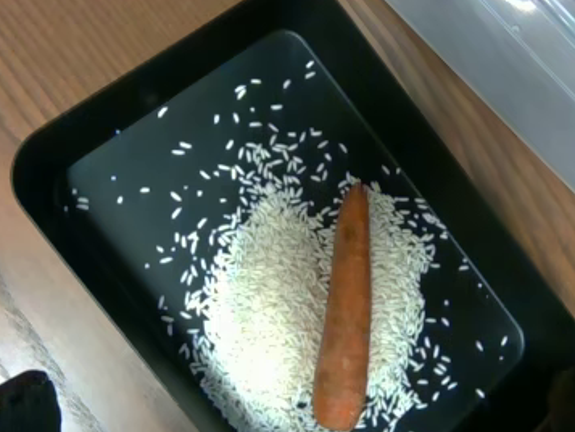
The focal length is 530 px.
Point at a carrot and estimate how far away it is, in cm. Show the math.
Pixel: (342, 366)
Opposite edges: (335, 429), (362, 185)
Apparent size = √((362 - 335)² + (429 - 185)²) = 245 px
Real size ≈ 13.0 cm
Distance = focal length × real size / apparent size = 530 × 13.0 / 245 = 28.1 cm
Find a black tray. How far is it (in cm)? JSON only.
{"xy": [289, 28], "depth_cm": 30.4}
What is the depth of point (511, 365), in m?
0.316
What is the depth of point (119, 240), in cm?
27.3
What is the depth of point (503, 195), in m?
0.332
